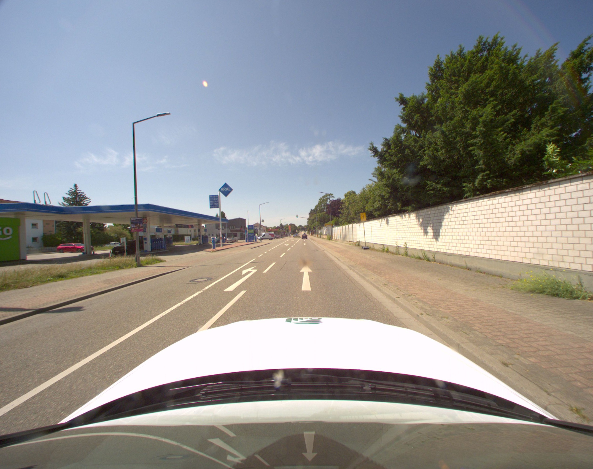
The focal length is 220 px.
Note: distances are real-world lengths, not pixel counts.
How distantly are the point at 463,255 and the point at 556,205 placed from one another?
307 centimetres

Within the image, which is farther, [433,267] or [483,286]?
[433,267]

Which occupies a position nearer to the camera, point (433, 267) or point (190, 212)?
point (433, 267)

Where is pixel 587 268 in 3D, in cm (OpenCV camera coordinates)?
(540, 66, 417)

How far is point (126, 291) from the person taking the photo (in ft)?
23.0

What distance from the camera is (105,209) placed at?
2205cm

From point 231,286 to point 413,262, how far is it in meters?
7.36

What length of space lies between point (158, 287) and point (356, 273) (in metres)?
6.80

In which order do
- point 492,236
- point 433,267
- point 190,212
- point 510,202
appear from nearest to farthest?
point 510,202 < point 492,236 < point 433,267 < point 190,212

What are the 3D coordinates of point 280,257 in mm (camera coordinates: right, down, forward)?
(-1321, 1569, 14799)

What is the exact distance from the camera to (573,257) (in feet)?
14.4

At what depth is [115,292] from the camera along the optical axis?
277 inches

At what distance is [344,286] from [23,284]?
36.2ft

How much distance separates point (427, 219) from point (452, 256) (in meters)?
2.07

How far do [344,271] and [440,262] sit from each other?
378 centimetres

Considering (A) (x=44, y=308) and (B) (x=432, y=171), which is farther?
(B) (x=432, y=171)

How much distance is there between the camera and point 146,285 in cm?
774

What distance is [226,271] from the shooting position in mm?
9625

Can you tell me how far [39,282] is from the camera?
8.23 metres

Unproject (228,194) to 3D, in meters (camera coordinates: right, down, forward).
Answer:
(-10.32, -5.41, 31.63)

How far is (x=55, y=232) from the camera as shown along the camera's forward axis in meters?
48.2

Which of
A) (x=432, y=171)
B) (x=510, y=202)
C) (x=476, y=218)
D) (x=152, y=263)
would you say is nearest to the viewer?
(x=510, y=202)

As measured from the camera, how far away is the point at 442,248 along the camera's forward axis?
8.51 m
